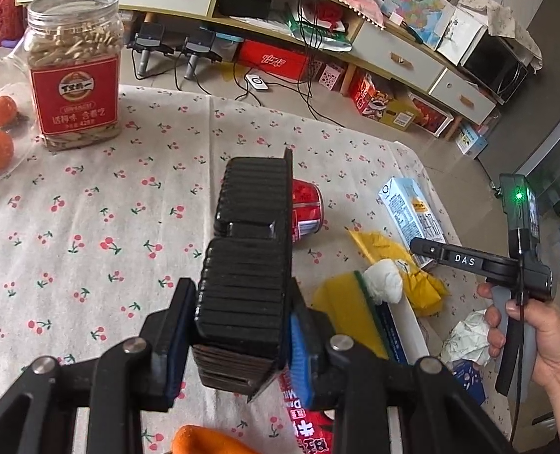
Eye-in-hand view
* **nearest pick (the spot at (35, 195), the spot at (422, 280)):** The spot at (35, 195)
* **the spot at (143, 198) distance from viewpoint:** 25.3 cm
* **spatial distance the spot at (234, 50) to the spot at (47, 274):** 110.0 cm
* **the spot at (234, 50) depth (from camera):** 102.0 cm
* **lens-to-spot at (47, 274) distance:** 18.3 cm
